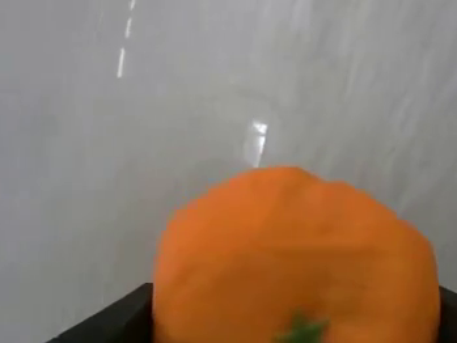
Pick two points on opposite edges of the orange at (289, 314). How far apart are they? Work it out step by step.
Physical size ~ 6.2 cm
Edges: (153, 314), (438, 314)
Size in pixels = 438 - 153 = 285 px
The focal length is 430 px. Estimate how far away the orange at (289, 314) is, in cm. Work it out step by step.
Distance from the camera = focal length * physical size / size in pixels = 430 * 6.2 / 285 = 9.4 cm
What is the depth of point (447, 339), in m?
0.092
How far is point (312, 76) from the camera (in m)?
0.160
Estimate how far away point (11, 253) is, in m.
0.152
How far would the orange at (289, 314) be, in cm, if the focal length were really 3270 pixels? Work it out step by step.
Distance from the camera = focal length * physical size / size in pixels = 3270 * 6.2 / 285 = 71.1 cm
